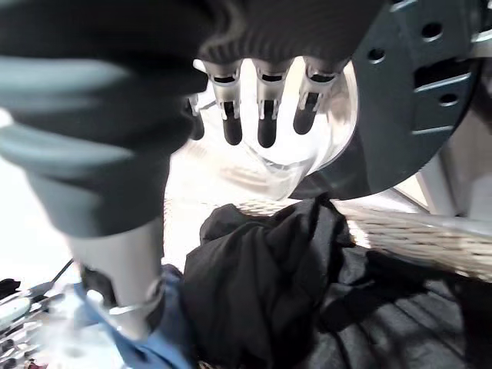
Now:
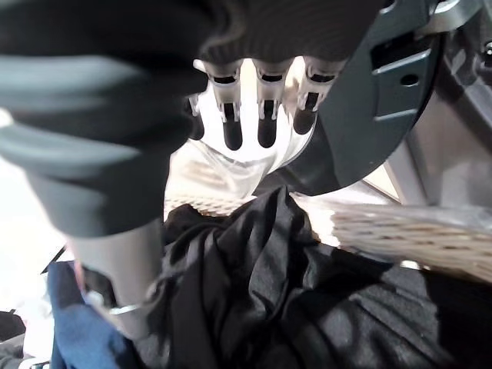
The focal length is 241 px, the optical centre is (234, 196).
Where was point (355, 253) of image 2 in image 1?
[388, 255]
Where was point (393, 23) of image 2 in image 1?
[437, 50]
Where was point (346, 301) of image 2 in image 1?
[382, 299]
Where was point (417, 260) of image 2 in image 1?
[447, 264]
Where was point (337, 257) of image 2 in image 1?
[372, 258]
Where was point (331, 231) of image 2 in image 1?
[367, 235]
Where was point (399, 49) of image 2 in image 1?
[440, 71]
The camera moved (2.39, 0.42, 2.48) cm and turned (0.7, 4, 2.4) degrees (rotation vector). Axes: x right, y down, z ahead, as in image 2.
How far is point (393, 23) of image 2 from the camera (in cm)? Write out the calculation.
In image 1: (437, 50)
Lens distortion: small
With the camera's turn undone = (437, 50) rotated by (-0.7, -4, -2.4) degrees = (403, 54)
Parallax in y = 54 - 23 = 31 px
Pixels from centre = 54 - 196 = -142 px
Depth = (focal length · move down - pixels from centre · move ahead) / parallax = (241 · 0.42 - (-142) · 2.48) / 31 = (101.22 - (-352.16)) / 31 = 453.38 / 31 = 14.6 cm
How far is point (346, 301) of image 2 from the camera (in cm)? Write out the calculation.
In image 1: (382, 299)
Lens distortion: small
With the camera's turn undone = (382, 299) rotated by (-0.7, -4, -2.4) degrees = (364, 293)
Parallax in x = 364 - 346 = 18 px
Pixels from centre = 364 - 234 = 130 px
Depth = (focal length · move right - pixels from centre · move ahead) / parallax = (241 · 2.39 - 130 · 2.48) / 18 = (575.99 - 322.4) / 18 = 253.59 / 18 = 14.1 cm
